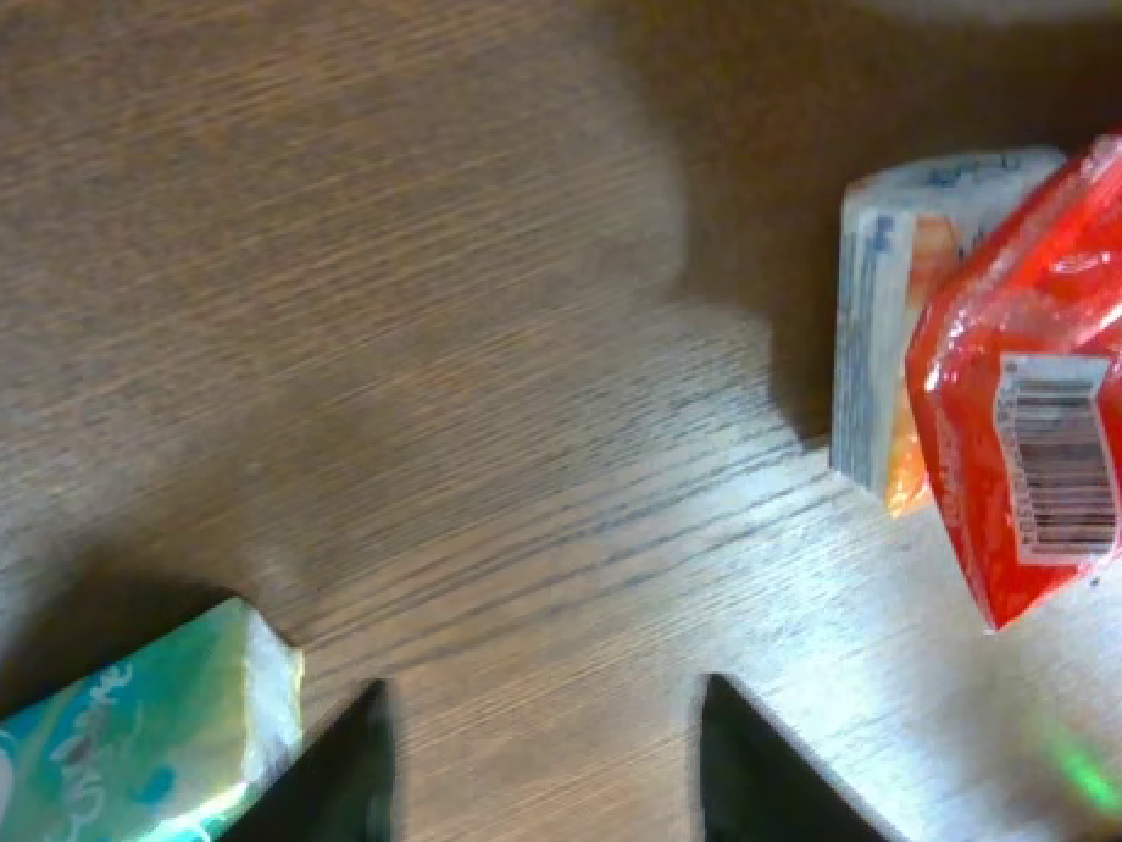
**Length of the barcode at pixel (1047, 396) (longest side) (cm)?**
4.2

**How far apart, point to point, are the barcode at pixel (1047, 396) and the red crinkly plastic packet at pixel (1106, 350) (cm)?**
1.6

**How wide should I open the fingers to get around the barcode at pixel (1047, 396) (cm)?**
2.1

